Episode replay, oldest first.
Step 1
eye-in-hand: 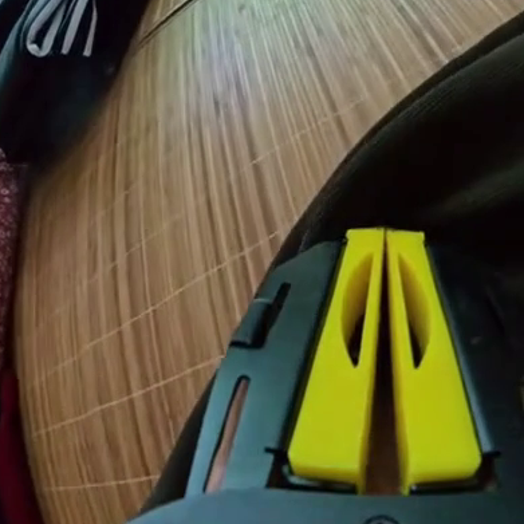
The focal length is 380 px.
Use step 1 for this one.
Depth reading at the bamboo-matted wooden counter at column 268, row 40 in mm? Roughly 296 millimeters.
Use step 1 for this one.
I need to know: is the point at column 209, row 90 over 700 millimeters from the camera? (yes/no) No.
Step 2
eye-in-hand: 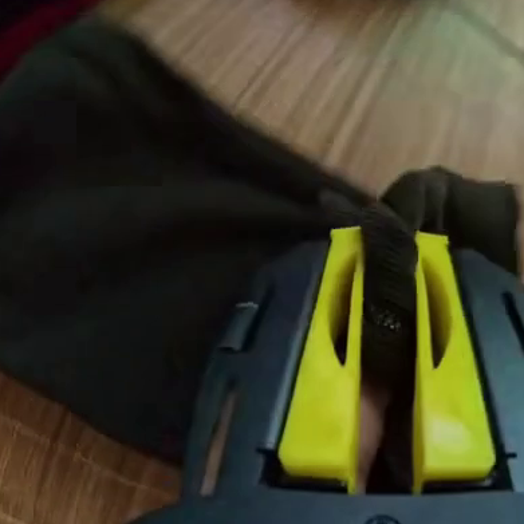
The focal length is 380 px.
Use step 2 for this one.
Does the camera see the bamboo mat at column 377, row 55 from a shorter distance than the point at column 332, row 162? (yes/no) No.
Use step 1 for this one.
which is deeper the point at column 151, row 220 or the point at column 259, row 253 The point at column 151, row 220.
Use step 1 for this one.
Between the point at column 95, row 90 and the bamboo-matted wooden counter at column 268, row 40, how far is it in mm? Roughly 283 millimeters.
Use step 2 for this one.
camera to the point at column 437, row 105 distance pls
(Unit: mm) Roughly 405 millimeters.
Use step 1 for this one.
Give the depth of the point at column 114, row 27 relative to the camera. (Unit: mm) Roughly 457 millimeters.
